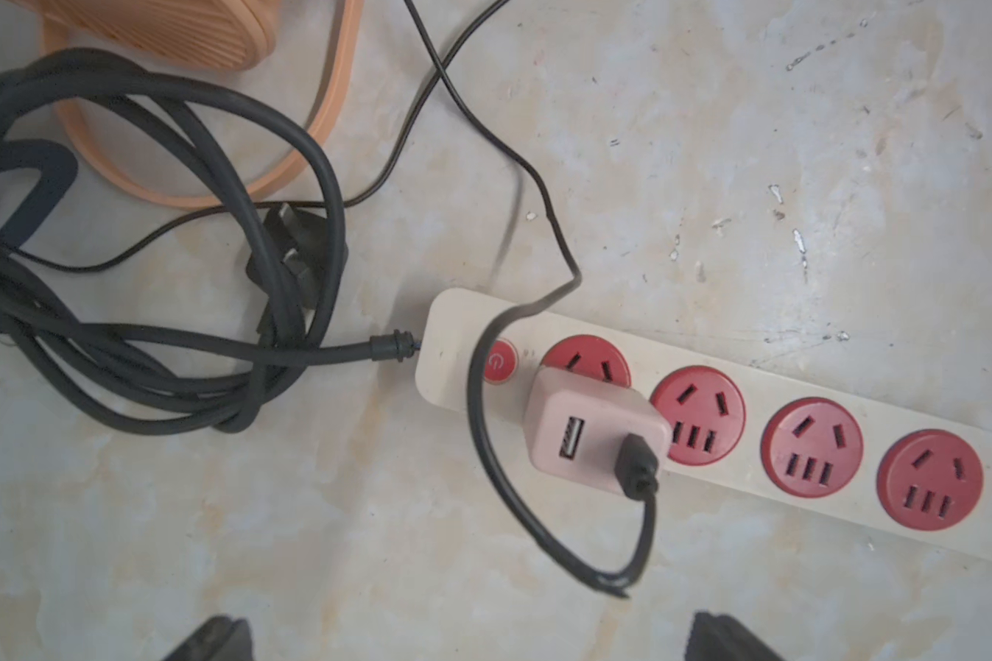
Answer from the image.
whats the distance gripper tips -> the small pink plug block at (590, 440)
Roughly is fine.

7 cm

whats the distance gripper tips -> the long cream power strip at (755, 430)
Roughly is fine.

15 cm

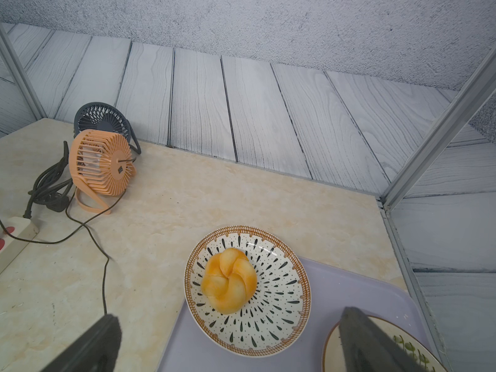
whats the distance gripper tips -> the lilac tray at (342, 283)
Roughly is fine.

37 cm

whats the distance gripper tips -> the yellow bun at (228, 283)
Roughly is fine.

23 cm

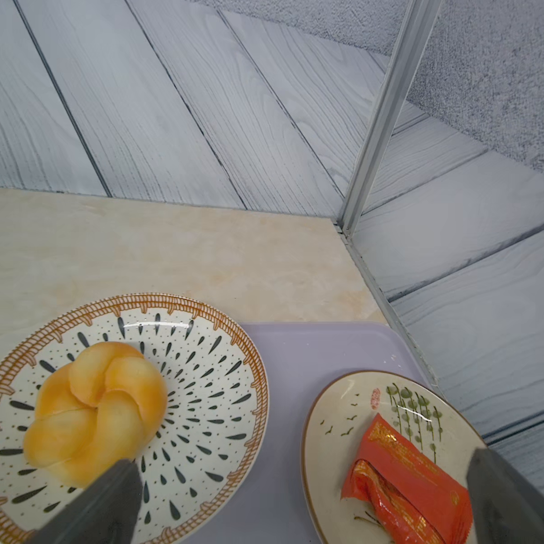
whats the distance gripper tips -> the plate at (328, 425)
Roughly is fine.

19 cm

